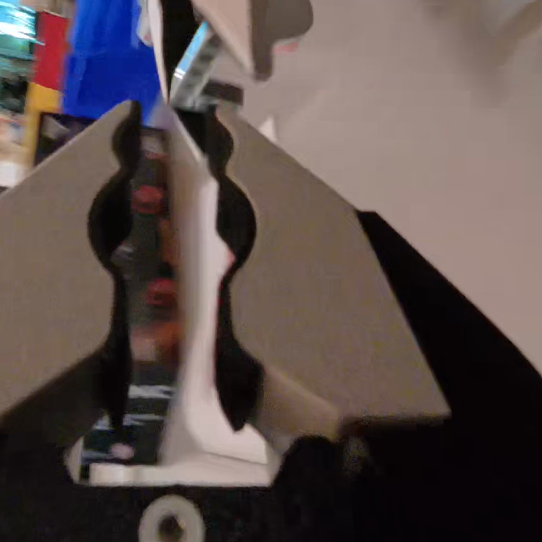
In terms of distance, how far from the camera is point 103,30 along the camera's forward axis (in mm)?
720

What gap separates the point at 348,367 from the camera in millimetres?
76

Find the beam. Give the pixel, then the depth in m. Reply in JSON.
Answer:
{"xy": [193, 73], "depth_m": 0.138}

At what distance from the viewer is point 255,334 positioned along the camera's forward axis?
0.078 metres

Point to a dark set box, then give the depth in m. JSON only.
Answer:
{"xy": [146, 252], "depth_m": 0.475}

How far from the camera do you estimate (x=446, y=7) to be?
0.202 m

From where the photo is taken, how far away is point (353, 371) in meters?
0.076

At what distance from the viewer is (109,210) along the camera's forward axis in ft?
0.311

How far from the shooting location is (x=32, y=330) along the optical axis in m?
0.072

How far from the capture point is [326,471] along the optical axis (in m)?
0.065
